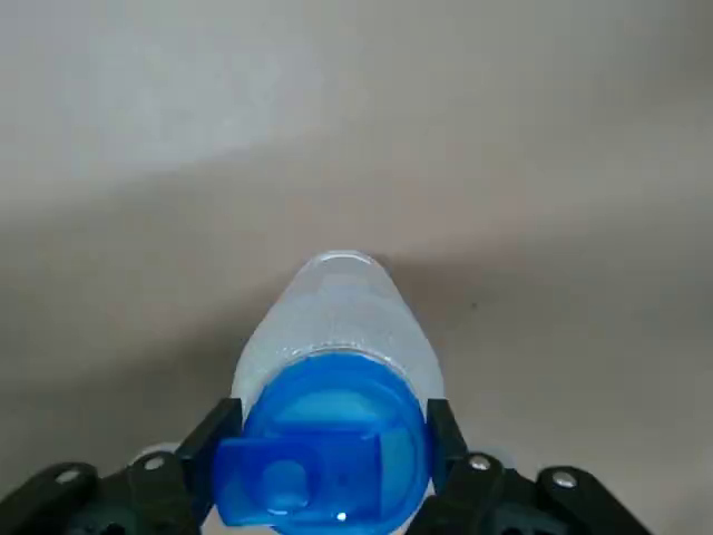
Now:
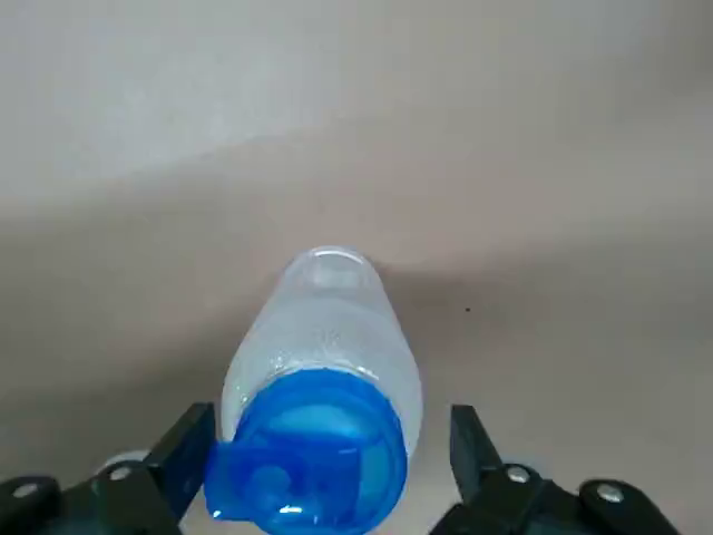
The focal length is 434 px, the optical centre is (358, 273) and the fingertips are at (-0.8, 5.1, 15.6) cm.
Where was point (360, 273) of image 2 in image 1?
[367, 269]
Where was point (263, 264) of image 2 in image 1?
[270, 263]
